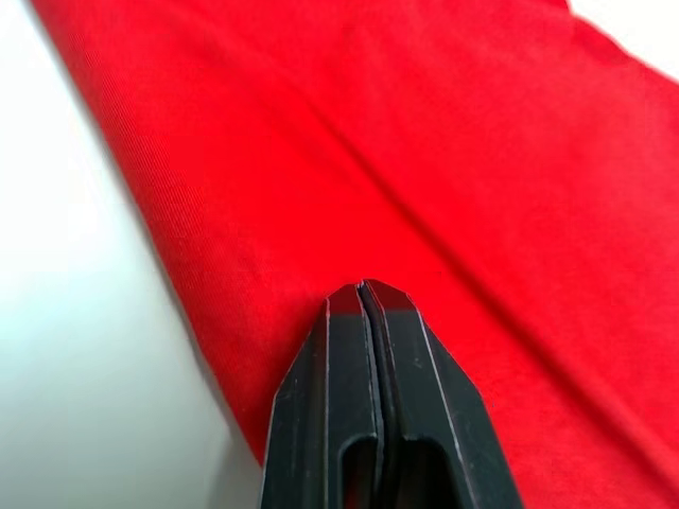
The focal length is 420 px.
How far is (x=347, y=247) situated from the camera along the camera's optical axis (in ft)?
0.344

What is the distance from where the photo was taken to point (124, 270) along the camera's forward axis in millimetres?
98

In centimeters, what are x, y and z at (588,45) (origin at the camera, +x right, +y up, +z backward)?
(11.9, 9.8, -19.6)

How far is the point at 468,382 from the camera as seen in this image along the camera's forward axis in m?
0.063

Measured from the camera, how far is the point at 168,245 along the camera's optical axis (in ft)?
0.308

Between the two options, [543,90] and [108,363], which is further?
[543,90]

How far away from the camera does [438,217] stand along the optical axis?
116mm

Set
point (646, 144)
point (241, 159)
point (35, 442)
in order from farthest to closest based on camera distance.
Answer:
point (646, 144) → point (241, 159) → point (35, 442)

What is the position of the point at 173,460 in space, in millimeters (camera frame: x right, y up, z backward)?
(-33, -42, -82)

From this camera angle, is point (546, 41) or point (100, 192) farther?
point (546, 41)

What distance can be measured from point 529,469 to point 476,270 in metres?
0.046

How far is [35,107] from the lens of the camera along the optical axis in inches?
4.51

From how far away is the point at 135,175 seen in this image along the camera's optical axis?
10.2 centimetres

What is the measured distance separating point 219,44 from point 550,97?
12.9cm

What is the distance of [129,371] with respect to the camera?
8.8cm

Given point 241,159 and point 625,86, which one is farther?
point 625,86

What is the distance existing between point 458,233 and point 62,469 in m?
0.103

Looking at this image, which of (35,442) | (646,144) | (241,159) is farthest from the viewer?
(646,144)

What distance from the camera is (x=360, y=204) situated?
0.372 ft

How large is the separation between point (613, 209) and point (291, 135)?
0.359ft

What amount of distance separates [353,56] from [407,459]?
0.418 feet

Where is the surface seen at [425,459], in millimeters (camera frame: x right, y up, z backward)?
(12, -28, -55)

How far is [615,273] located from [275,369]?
0.104 m
